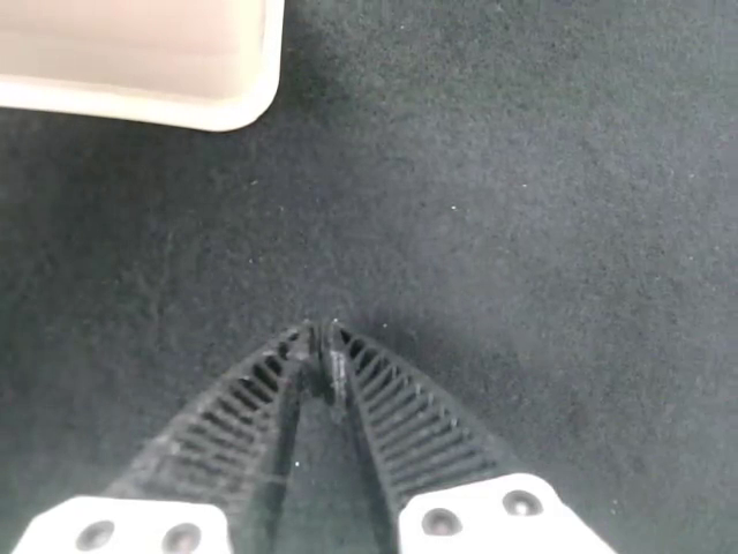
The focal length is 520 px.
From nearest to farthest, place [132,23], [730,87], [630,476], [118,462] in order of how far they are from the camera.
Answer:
[132,23], [118,462], [630,476], [730,87]

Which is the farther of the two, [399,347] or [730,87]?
[730,87]

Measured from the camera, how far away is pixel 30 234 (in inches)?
5.18

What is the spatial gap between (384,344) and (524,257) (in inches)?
1.94

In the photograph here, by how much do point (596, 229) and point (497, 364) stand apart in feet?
0.17

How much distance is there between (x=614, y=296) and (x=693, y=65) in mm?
86

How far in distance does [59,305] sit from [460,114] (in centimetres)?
12.2

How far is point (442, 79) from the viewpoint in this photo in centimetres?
15.8

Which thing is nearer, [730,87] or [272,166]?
[272,166]

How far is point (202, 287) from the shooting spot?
0.451ft

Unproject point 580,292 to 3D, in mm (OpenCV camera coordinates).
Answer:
(65, 7, 157)

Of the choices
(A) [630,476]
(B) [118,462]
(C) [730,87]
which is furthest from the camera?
(C) [730,87]

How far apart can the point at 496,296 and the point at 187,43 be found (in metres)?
0.10

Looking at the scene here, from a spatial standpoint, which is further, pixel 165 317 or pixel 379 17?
pixel 379 17

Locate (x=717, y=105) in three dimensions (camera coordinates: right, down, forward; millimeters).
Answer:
(119, -55, 175)

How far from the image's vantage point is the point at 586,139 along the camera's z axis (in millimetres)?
164

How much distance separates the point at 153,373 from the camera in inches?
5.21

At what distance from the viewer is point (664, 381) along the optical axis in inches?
6.20

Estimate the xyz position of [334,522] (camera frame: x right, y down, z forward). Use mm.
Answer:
(-7, 65, 136)

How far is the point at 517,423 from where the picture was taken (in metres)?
0.15

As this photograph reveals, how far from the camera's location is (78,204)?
135 mm

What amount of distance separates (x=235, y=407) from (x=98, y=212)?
2.77 inches

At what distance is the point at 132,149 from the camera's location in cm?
13.9
